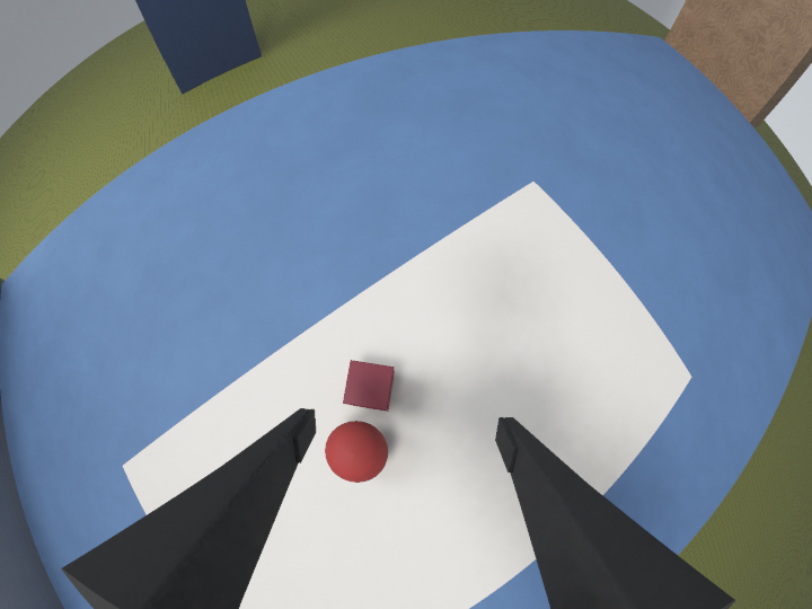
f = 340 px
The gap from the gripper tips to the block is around 8 centimetres.
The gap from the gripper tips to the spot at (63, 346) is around 40 centimetres.
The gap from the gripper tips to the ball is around 7 centimetres.
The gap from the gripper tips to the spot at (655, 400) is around 25 centimetres.
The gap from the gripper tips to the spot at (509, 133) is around 34 centimetres.
